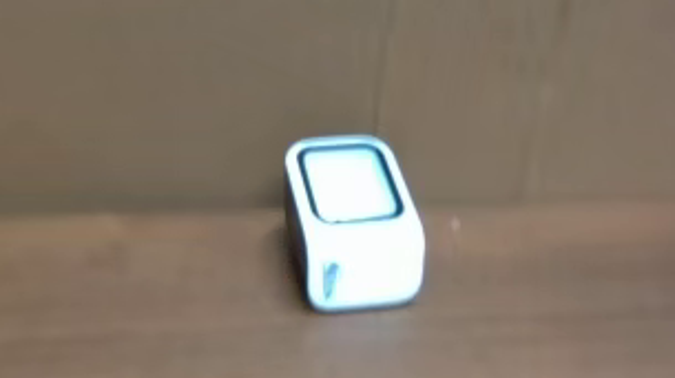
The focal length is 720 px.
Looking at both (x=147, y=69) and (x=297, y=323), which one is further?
(x=147, y=69)

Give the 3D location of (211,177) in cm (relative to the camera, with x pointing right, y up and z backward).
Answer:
(-12.0, 1.0, -67.2)

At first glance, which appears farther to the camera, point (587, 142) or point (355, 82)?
point (587, 142)

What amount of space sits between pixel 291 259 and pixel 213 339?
0.385 feet

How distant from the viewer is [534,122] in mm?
692

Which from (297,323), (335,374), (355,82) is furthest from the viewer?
(355,82)

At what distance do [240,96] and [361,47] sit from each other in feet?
0.367

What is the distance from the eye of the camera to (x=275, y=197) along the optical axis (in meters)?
0.693

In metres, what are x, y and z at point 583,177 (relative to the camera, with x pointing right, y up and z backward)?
(0.228, 0.009, -0.732)

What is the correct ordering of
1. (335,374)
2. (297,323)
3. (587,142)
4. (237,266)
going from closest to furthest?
(335,374), (297,323), (237,266), (587,142)

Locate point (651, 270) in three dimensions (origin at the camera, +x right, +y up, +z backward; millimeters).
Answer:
(256, -69, -645)

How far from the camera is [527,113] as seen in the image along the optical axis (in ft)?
2.253

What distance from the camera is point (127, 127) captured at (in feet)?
2.079

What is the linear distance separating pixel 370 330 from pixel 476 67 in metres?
0.255

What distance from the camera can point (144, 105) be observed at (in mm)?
626

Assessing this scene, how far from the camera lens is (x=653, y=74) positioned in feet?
2.250

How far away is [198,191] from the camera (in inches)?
26.67

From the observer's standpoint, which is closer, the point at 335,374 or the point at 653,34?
the point at 335,374

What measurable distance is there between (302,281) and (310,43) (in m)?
0.201

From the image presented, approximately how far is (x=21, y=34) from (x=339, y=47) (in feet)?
0.886

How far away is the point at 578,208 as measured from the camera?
722 mm

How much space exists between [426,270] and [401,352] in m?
0.105

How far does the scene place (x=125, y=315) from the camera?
1.744ft
